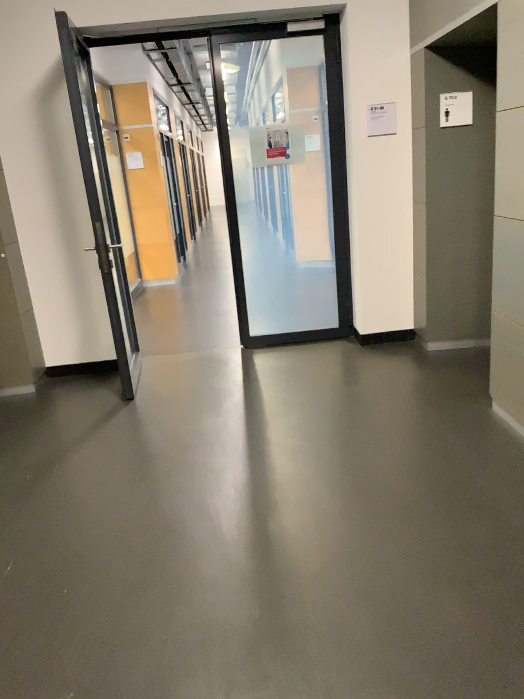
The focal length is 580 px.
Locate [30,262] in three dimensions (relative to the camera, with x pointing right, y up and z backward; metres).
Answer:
(-1.72, 0.59, -4.32)

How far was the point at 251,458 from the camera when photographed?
3025 millimetres

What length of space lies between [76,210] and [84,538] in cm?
260

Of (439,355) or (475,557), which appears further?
(439,355)

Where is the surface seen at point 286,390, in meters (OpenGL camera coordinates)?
(0.17, -0.33, -3.90)

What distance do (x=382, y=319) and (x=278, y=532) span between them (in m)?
2.68

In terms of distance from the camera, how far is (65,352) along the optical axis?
4586 mm

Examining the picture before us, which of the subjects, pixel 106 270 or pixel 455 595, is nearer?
pixel 455 595

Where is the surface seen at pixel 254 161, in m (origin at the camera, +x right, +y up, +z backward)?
(-0.05, 1.41, -4.52)

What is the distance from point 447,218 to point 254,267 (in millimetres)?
1621

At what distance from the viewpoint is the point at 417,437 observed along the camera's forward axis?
3088 mm

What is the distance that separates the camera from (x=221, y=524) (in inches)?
97.8

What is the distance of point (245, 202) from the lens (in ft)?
15.2

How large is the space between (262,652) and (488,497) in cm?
122

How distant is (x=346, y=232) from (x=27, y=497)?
2.91 m

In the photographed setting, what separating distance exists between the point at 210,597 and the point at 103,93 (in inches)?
141

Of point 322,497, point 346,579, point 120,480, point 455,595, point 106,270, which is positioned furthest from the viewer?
point 106,270

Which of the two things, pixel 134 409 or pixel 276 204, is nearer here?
pixel 134 409

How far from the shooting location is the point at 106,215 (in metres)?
3.74

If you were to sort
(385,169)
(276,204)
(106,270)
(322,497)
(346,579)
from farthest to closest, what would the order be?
1. (276,204)
2. (385,169)
3. (106,270)
4. (322,497)
5. (346,579)

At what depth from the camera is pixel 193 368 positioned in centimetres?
449

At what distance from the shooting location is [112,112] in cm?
432

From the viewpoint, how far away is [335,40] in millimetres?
4129
